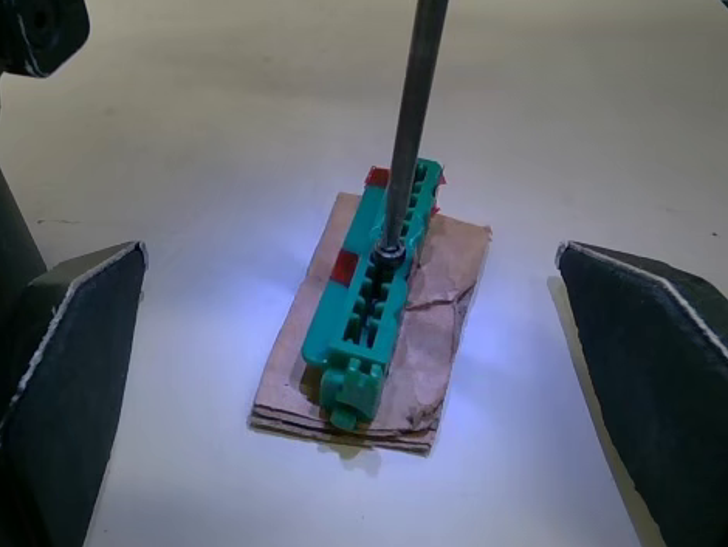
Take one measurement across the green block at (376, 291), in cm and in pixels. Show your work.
True size ≈ 1.2 cm
Edge pixels: (329, 278), (404, 299)
Size in the image = √((404 − 329)² + (299 − 278)²) = 78 px
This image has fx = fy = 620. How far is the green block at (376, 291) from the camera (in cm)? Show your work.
Depth = focal length × true size / size in the image = 620 × 1.2 / 78 = 9.5 cm
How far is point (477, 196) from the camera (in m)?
0.125
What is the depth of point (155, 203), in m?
0.123
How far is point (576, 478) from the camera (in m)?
0.085
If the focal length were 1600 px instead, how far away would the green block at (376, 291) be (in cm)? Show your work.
Depth = focal length × true size / size in the image = 1600 × 1.2 / 78 = 24.6 cm
